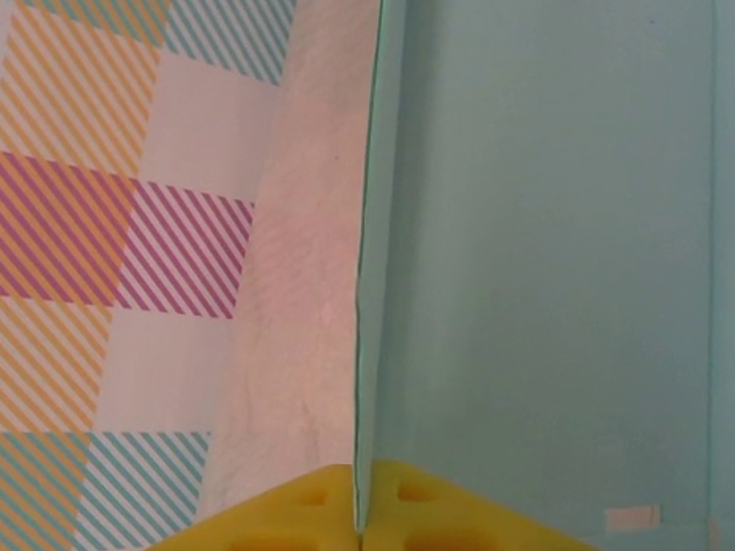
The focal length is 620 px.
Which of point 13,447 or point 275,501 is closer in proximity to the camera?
point 275,501

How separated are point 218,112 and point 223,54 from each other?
1.58 inches

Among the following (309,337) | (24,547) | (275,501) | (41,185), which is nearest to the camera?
(275,501)

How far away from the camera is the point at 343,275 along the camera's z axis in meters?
0.330

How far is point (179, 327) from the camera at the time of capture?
43.9 centimetres

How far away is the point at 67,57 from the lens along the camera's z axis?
374 millimetres

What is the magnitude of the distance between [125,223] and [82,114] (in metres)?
0.074

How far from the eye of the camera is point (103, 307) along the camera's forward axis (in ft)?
1.343

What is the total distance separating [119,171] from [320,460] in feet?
0.749

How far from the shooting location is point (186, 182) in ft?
1.396

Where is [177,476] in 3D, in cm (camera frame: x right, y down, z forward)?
(-14.0, 14.8, 45.6)

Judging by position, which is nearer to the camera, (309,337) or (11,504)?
(309,337)

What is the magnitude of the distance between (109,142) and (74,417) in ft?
0.603

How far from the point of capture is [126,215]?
0.408 metres

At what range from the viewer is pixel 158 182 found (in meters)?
0.415

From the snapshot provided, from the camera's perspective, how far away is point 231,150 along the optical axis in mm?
438

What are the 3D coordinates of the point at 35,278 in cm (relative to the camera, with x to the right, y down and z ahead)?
(-20.9, 0.2, 38.5)
